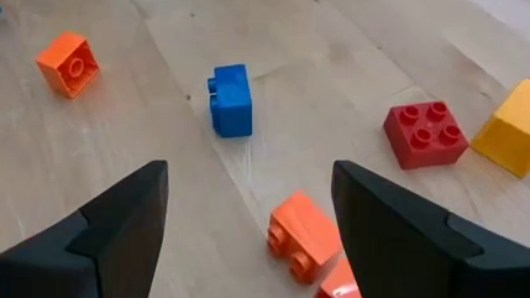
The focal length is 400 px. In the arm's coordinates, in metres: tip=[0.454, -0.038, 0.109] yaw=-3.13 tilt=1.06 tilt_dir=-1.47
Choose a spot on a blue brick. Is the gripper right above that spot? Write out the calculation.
Blue brick: pixel (227, 84)
Where the gripper would land: (266, 289)
Gap right in the picture: about -0.014 m
Gap up in the picture: about 0.105 m
Picture right, in the arm's axes = (cos(yaw), sin(yaw)) = (cos(-3.13), sin(-3.13)) = (-1.000, -0.012)
Picture up, in the arm's axes = (-sin(yaw), cos(yaw)) = (0.012, -1.000)
Move = gap right * picture right + gap up * picture up = -0.014 * (-1.000, -0.012) + 0.105 * (0.012, -1.000) = (0.015, -0.105) m
New position = tip + move = (0.454, -0.038) + (0.015, -0.105) = (0.469, -0.143) m
Length of the move = sqrt(0.015^2 + (-0.105)^2) = 0.106 m
Lined up (within 0.02 m)? 0.106 >= 0.02, so no
